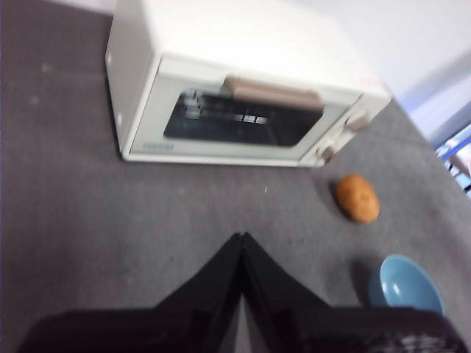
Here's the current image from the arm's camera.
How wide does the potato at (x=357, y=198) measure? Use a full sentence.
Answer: The potato at (x=357, y=198) has a width of 0.090 m.
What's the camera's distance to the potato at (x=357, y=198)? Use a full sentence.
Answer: The distance from the camera to the potato at (x=357, y=198) is 0.587 m.
